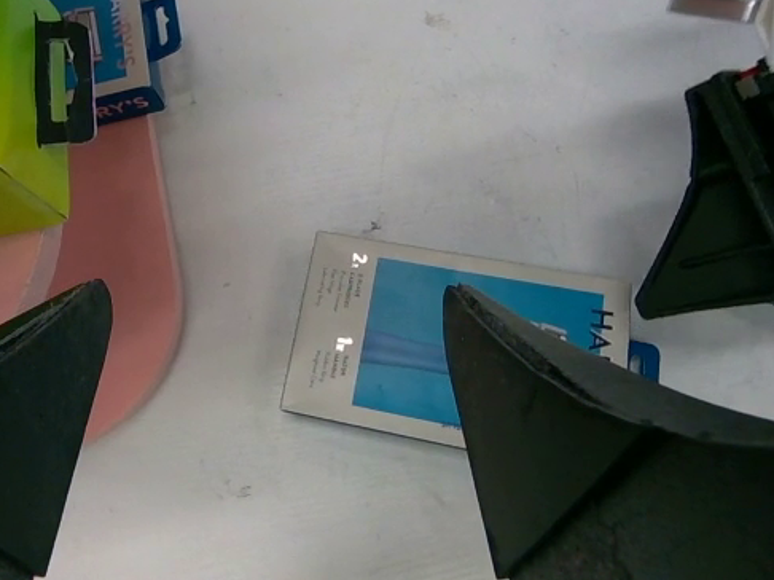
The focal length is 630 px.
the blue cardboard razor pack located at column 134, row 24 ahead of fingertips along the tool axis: 29.3 cm
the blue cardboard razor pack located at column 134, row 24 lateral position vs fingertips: left by 11.2 cm
